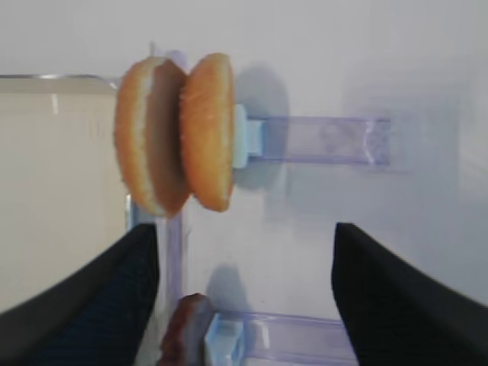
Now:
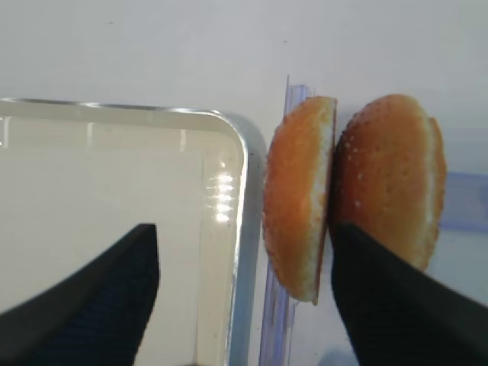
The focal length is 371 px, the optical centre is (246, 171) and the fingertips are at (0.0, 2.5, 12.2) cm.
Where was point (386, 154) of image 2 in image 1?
[196, 96]
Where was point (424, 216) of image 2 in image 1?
[220, 141]
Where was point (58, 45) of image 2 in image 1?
out of view
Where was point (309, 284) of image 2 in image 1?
[151, 199]
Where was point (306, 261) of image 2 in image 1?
[141, 180]
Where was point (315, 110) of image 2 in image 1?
[139, 67]
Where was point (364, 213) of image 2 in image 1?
[185, 143]
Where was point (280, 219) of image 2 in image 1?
[121, 151]
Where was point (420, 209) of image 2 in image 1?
[216, 135]
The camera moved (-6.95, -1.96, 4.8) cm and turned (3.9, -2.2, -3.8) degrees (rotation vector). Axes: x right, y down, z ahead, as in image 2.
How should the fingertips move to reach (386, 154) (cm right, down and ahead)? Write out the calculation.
In image 1: (196, 96)
Lens distortion: small
With the camera's turn undone = (196, 96) rotated by (-3.9, 2.2, 3.8) degrees = (215, 120)
Disparity in x = 215 - 386 = -171 px
Pixels from centre = 215 - 246 = -31 px
Depth = (focal length · move right - pixels from centre · move ahead) / disparity = (371 · (-6.95) - (-31) · 4.8) / (-171) = (-2578.45 - (-148.8)) / (-171) = -2429.65 / (-171) = 14.2 cm
Right of the camera = (x - centre x) · depth / focal length = (386 - 246) · 14.2 / 371 = 5.4 cm
Down from the camera = (y - centre y) · depth / focal length = (154 - 171) · 14.2 / 371 = -0.7 cm
From the fingertips = (right, down, depth) - fingertips = (5.4, -0.7, 14.2) - (0.0, 2.5, 12.2) = (5.4, -3.2, 2.0) cm
Between the fingers? no
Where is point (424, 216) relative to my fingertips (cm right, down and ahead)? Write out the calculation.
In image 1: (220, 141)
Lens distortion: small
With the camera's turn undone = (220, 141) rotated by (-3.9, 2.2, 3.8) degrees = (236, 165)
Disparity in x = 236 - 424 = -188 px
Pixels from centre = 236 - 246 = -10 px
Depth = (focal length · move right - pixels from centre · move ahead) / disparity = (371 · (-6.95) - (-10) · 4.8) / (-188) = (-2578.45 - (-48)) / (-188) = -2530.45 / (-188) = 13.5 cm
Right of the camera = (x - centre x) · depth / focal length = (424 - 246) · 13.5 / 371 = 6.5 cm
Down from the camera = (y - centre y) · depth / focal length = (216 - 171) · 13.5 / 371 = 1.6 cm
From the fingertips = (right, down, depth) - fingertips = (6.5, 1.6, 13.5) - (0.0, 2.5, 12.2) = (6.5, -0.9, 1.3) cm
Between the fingers? no
